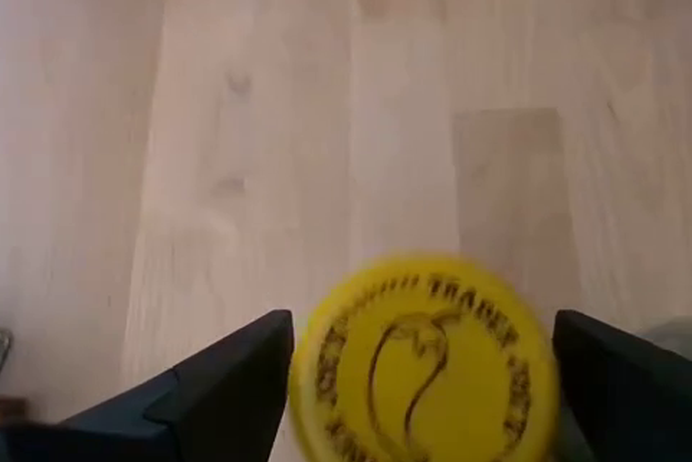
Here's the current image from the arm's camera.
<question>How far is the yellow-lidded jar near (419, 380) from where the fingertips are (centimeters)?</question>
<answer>Around 3.0 cm, I'd say.</answer>
